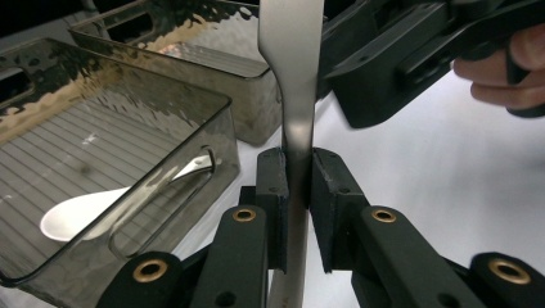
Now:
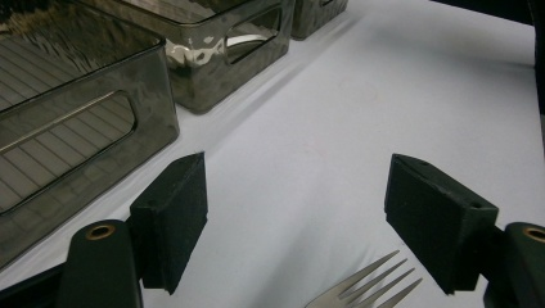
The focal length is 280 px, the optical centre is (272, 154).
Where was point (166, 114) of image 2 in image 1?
moved
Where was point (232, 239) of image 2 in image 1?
out of view
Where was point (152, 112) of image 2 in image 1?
moved
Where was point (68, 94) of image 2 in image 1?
moved
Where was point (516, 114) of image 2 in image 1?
out of view
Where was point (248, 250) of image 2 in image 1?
out of view
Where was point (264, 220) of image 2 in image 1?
out of view
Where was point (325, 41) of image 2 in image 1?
hidden
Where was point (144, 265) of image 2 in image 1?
on the gripper
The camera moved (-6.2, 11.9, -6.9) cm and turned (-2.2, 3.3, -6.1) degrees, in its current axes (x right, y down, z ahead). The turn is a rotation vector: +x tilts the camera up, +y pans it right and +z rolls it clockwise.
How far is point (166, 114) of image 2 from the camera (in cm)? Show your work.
In image 1: it moved, so can't triangulate
Depth ≈ 19.3 cm
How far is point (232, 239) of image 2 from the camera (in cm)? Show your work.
In image 1: out of view, so can't triangulate
Depth ≈ 16.7 cm
